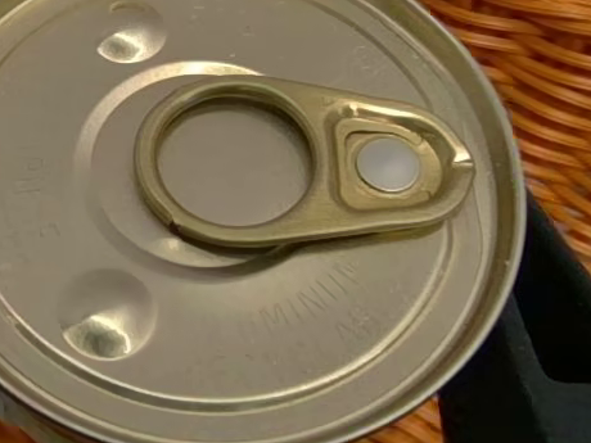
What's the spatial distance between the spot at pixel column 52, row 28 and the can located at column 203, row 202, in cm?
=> roughly 2.9 cm
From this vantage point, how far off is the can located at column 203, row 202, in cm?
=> roughly 8.9 cm
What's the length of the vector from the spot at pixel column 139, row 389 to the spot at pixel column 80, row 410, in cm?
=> roughly 0.6 cm
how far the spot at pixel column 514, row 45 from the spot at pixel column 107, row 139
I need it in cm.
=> roughly 14.8 cm
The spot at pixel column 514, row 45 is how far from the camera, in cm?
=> roughly 21.5 cm
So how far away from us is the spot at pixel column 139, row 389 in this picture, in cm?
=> roughly 8.0 cm
